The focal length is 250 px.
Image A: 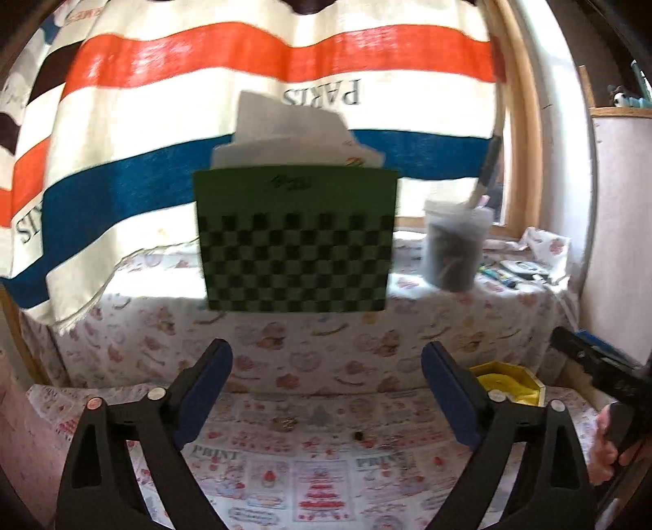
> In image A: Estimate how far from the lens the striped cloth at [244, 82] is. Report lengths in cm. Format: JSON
{"answer_cm": 21.1}
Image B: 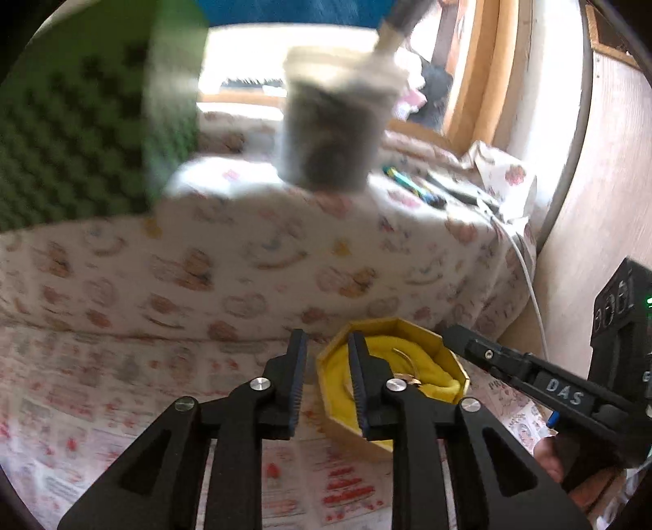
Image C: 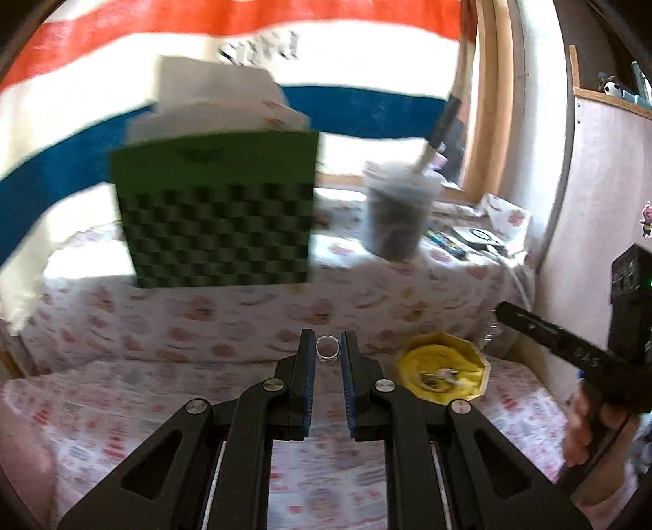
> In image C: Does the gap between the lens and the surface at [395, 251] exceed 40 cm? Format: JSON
{"answer": false}
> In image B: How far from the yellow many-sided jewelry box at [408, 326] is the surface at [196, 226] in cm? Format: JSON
{"answer_cm": 19.5}
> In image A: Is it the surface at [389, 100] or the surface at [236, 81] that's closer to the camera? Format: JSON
{"answer": "surface at [236, 81]"}
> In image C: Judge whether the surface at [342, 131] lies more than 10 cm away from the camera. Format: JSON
{"answer": true}
